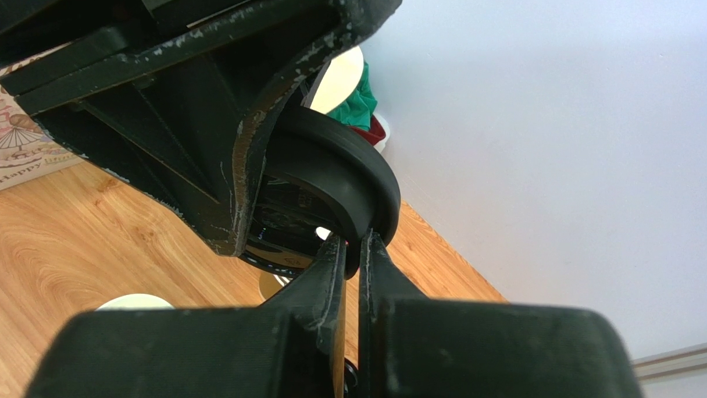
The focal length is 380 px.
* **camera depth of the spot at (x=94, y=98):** 0.092 metres
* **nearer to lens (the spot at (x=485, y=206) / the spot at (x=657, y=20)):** the spot at (x=657, y=20)
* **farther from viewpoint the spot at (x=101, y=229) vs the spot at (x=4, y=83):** the spot at (x=101, y=229)
